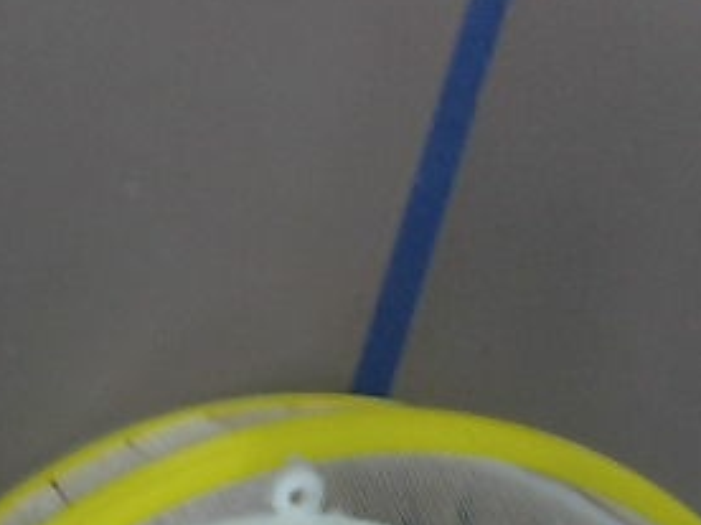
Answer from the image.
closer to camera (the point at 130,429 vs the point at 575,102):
the point at 130,429
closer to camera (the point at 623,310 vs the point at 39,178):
the point at 39,178
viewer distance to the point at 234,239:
0.27 meters
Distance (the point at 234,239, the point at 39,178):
0.05 meters
